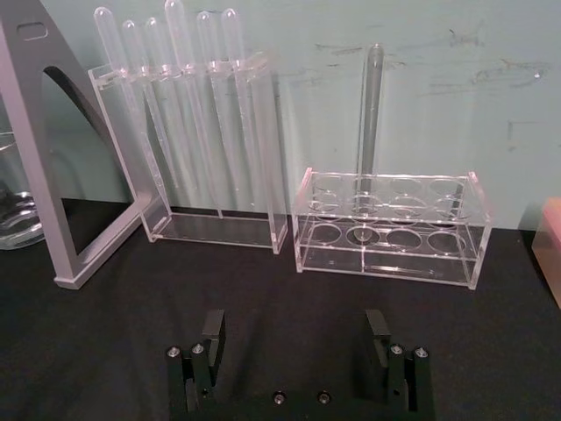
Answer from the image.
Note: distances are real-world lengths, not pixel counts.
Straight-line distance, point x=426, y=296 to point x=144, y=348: 235 mm.
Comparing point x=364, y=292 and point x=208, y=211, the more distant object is point x=208, y=211.
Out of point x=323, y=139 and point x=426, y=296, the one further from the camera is point x=323, y=139.
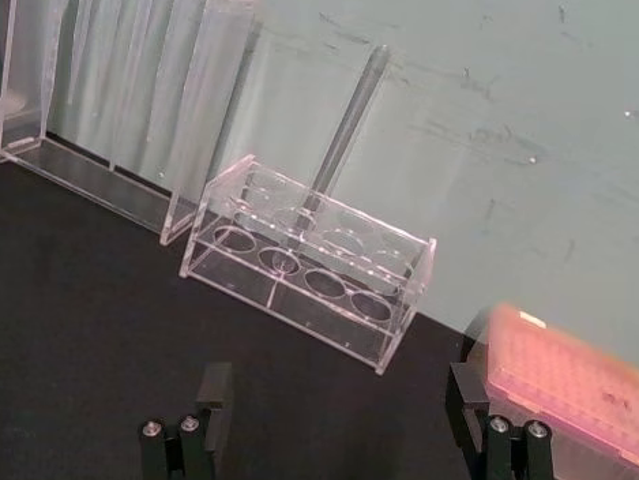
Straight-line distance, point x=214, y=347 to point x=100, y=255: 104 mm.
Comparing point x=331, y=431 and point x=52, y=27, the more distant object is point x=52, y=27.
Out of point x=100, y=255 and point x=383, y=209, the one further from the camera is point x=383, y=209.
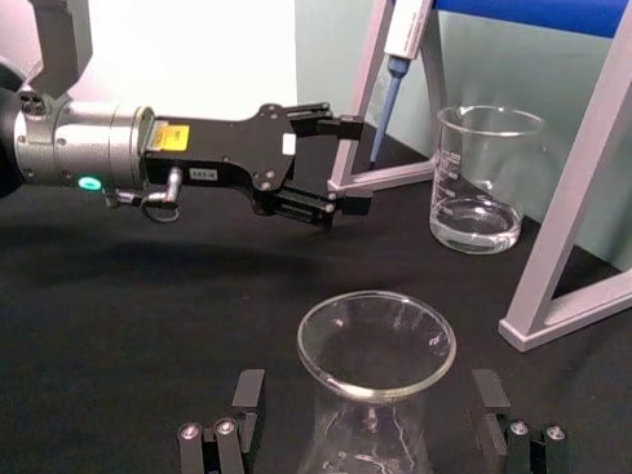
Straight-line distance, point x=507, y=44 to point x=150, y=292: 418 mm.
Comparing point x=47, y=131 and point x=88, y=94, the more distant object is point x=88, y=94.
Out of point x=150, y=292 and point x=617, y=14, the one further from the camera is point x=150, y=292.
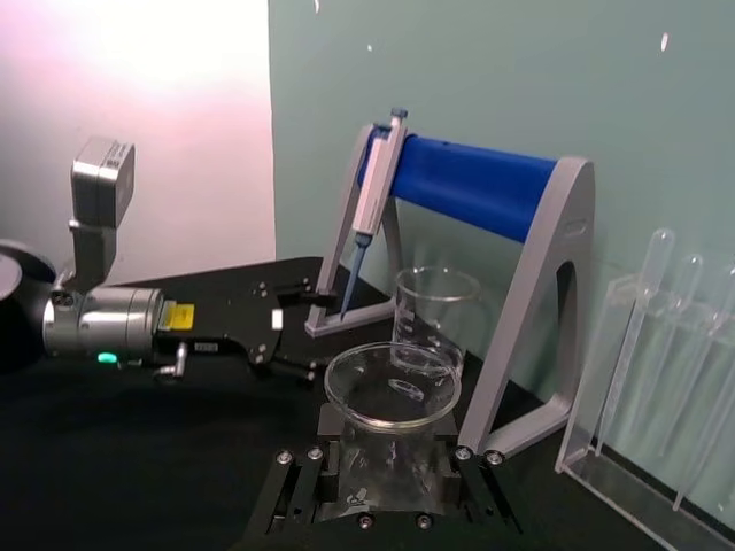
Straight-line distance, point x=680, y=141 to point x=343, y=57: 534 mm.
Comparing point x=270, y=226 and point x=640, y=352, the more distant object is point x=270, y=226.
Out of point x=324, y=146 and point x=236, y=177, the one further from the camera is point x=236, y=177.
